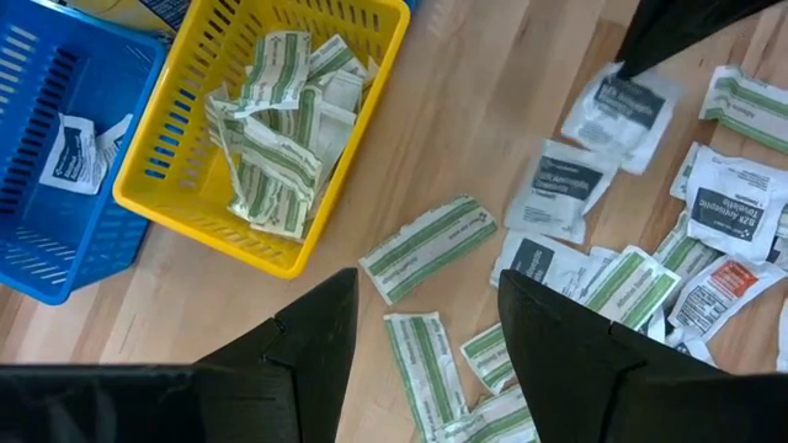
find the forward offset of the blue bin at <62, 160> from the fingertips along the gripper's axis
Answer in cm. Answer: 17.0
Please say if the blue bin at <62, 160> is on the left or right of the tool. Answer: left
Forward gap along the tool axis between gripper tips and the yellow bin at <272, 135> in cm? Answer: 11.3
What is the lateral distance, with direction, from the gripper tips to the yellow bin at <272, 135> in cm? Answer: 7.5 to the left
